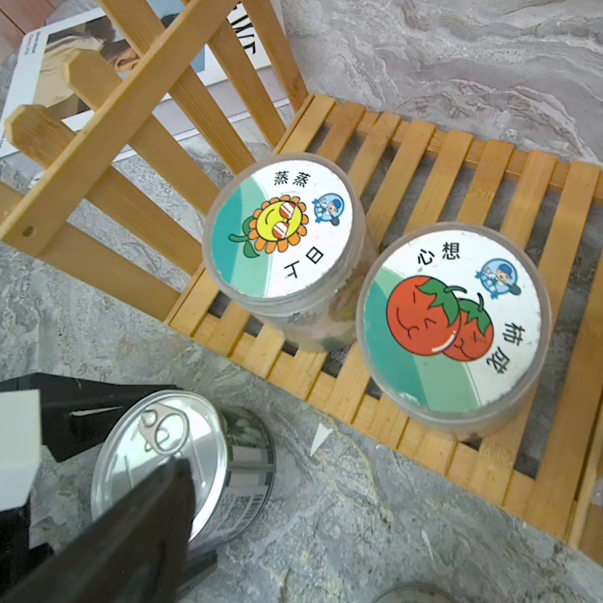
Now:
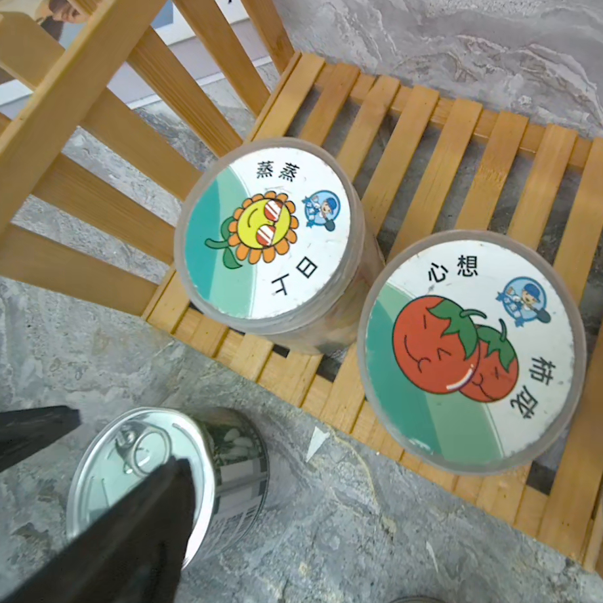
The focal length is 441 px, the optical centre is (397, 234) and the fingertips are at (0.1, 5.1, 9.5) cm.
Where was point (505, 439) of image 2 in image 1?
[481, 391]
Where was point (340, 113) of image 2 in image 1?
[347, 145]
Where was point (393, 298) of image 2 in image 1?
[387, 279]
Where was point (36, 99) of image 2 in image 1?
[97, 118]
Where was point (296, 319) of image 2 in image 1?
[305, 299]
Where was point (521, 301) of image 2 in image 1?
[496, 278]
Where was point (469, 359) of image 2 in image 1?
[452, 326]
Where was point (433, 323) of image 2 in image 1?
[421, 298]
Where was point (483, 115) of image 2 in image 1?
[473, 144]
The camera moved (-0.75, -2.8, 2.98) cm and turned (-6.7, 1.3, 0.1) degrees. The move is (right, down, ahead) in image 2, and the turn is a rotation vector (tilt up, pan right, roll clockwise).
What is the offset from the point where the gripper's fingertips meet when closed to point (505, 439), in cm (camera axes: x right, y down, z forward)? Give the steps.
Match in image 1: (481, 391)
Lens distortion: small
Without the rotation = (481, 391) rotated by (6.7, -1.3, -0.1) degrees = (468, 334)
Parallax in y = 334 − 439 = -105 px
Pixels from centre = 334 − 234 = 100 px
Depth = (focal length × move down − pixels from centre × move ahead) ÷ parallax = (441 × (-2.8) − 100 × 2.98) ÷ (-105) = (-1234.8 − 298) ÷ (-105) = -1532.8 ÷ (-105) = 14.6 cm
Right of the camera ≈ 3.6 cm
Down from the camera ≈ 6.4 cm
Offset = (right, down, depth) − fingertips = (3.6, 6.4, 14.6) − (0.1, 5.1, 9.5) = (3.5, 1.3, 5.1) cm
Would closing now pinch that exact spot? no
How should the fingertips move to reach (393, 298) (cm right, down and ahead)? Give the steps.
Match in image 1: (387, 279)
Lens distortion: small
Without the rotation = (387, 279) rotated by (6.7, -1.3, -0.1) degrees = (377, 227)
Parallax in y = 227 − 298 = -71 px
Pixels from centre = 227 − 234 = -7 px
Depth = (focal length × move down − pixels from centre × move ahead) ÷ parallax = (441 × (-2.8) − (-7) × 2.98) ÷ (-71) = (-1234.8 − (-20.86)) ÷ (-71) = -1213.94 ÷ (-71) = 17.1 cm
Right of the camera ≈ -0.2 cm
Down from the camera ≈ 2.3 cm
Offset = (right, down, depth) − fingertips = (-0.2, 2.3, 17.1) − (0.1, 5.1, 9.5) = (-0.3, -2.8, 7.6) cm
Would closing now pinch that exact spot? no
